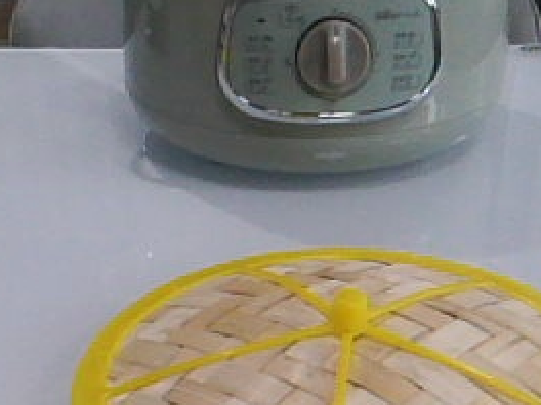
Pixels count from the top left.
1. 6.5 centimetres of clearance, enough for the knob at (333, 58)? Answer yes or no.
Yes.
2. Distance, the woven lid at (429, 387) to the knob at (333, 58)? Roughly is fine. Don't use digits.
Twenty-four centimetres.
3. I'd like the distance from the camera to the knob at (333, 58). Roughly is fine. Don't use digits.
Fifty-four centimetres.
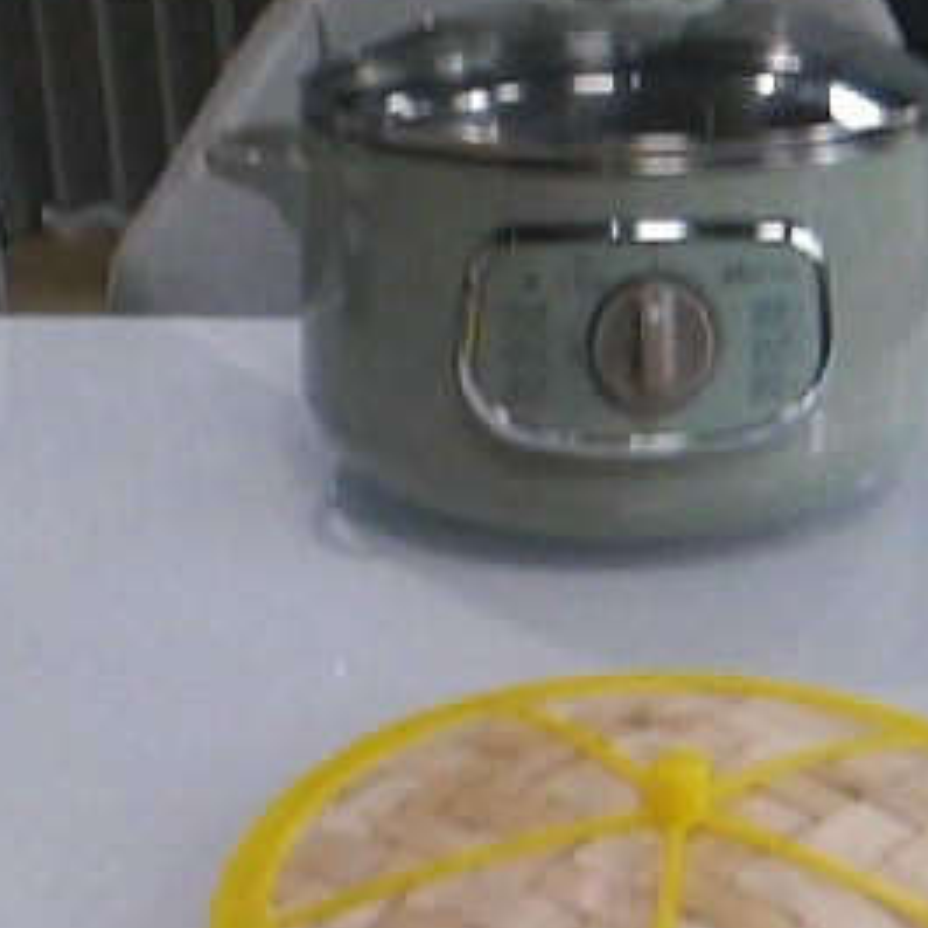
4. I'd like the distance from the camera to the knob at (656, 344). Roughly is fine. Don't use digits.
Fifty-five centimetres.
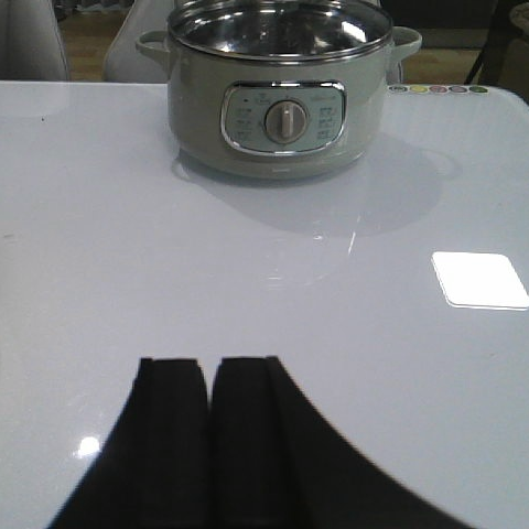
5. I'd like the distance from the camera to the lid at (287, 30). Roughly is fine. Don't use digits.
Sixty-five centimetres.
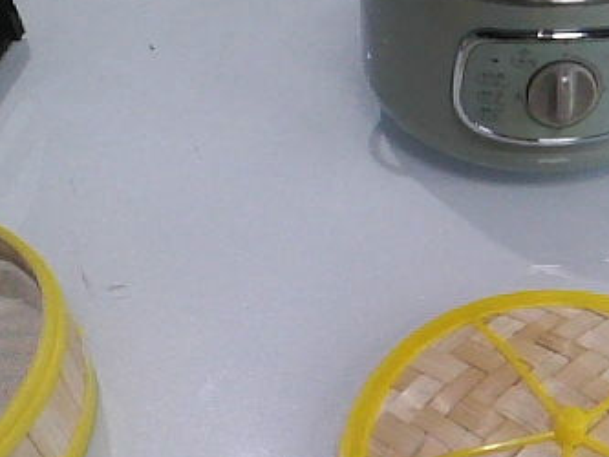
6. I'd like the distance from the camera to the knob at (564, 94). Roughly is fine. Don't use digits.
Fifty-two centimetres.
